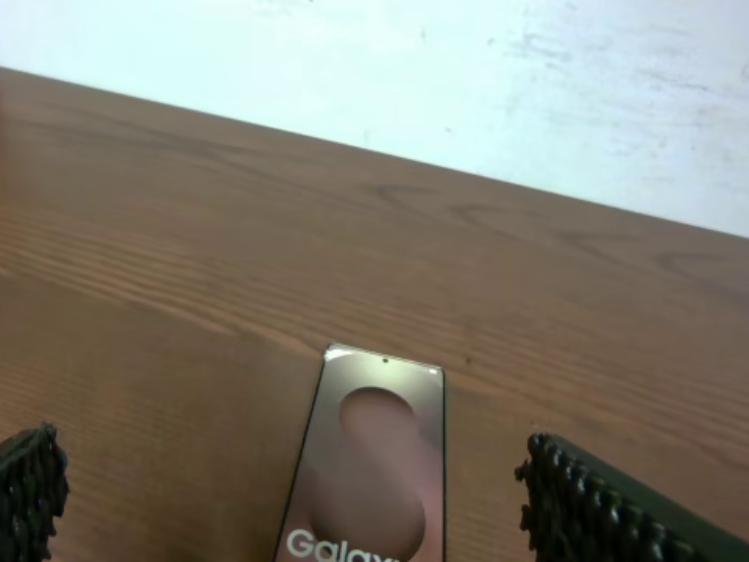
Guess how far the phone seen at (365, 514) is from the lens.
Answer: About 248 mm.
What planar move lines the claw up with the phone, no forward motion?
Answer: Shift it 31 mm to the right and 139 mm down.
